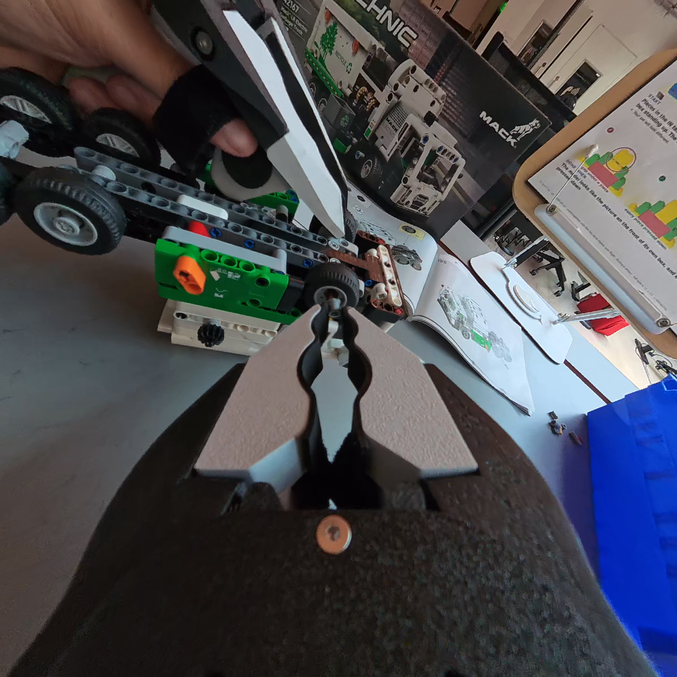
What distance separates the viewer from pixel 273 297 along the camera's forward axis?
145 millimetres

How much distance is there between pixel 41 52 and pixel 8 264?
112 mm

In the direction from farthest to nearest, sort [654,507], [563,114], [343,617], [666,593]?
[563,114], [654,507], [666,593], [343,617]

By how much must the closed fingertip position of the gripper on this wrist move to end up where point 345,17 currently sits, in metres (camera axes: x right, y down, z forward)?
(0.009, -0.365, 0.184)

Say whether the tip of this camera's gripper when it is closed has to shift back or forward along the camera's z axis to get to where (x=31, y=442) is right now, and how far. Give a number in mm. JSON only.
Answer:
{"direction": "back", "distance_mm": 21}

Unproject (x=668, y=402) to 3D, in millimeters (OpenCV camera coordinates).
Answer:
(377, 73, 324)

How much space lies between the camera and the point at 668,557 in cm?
23.1

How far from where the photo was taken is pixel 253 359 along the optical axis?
0.319ft

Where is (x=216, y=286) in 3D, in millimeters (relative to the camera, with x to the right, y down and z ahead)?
(-58, -25, 135)

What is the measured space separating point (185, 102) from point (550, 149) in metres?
0.463

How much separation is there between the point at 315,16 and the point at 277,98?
0.367 meters

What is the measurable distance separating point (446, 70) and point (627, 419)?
1.542ft

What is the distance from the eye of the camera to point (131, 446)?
0.147 meters

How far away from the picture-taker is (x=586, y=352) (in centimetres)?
55.2

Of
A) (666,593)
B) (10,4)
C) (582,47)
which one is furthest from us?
(582,47)

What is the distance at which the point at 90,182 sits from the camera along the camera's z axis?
0.102 meters

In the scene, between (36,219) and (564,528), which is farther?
(36,219)

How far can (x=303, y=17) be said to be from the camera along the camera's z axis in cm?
35.2

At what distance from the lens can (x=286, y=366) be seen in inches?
3.69

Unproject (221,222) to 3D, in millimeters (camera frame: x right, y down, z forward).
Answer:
(-57, -57, 139)

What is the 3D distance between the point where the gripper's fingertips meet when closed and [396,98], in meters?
0.362

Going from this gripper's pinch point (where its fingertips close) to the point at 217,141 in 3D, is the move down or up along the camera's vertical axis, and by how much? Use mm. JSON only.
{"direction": "up", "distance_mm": 75}

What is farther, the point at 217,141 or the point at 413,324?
the point at 413,324

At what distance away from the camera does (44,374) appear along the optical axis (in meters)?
0.145

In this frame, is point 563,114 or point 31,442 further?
point 563,114

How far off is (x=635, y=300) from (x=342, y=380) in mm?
384

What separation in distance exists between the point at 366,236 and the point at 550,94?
1208mm
